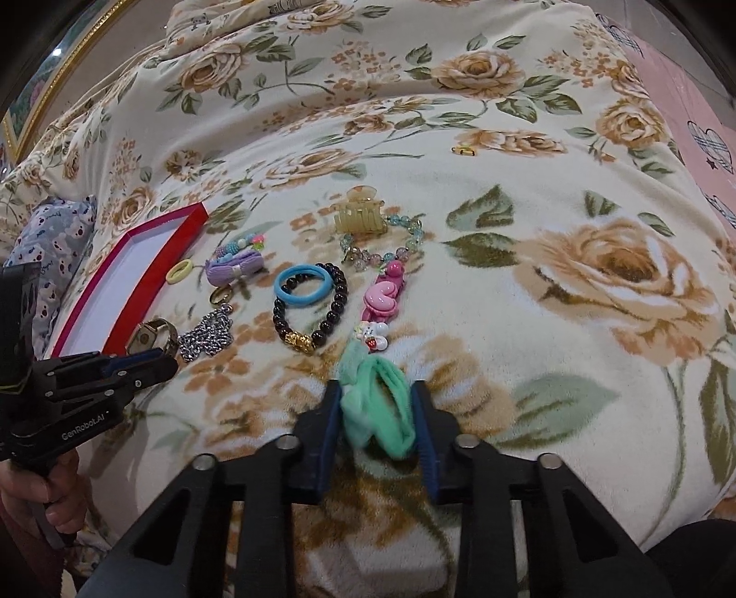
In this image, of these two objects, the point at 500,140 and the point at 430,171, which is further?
the point at 500,140

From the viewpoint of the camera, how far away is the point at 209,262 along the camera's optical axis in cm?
25.0

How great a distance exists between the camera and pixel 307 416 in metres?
0.10

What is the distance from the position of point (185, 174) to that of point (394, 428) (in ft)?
2.28

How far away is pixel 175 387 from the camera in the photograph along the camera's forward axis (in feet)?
0.49

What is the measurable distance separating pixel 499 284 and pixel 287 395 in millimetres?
128

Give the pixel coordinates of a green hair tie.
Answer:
[375,400]

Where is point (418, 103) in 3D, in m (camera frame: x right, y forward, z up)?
(0.086, 0.418, 0.397)

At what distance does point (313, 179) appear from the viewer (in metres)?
0.30

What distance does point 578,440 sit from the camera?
0.295 feet

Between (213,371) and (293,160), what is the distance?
0.34 meters

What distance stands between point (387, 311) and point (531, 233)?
12.3cm

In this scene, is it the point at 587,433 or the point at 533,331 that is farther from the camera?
the point at 533,331

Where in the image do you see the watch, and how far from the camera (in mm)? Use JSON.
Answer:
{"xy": [154, 334], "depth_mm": 202}

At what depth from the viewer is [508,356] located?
0.12 meters

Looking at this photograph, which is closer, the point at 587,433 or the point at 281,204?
the point at 587,433

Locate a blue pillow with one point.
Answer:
(51, 249)

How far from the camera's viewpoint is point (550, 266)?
0.14 meters

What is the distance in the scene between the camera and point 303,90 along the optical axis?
1.409 feet

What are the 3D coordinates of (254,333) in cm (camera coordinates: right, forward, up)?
(-7.6, 17.0, -1.1)
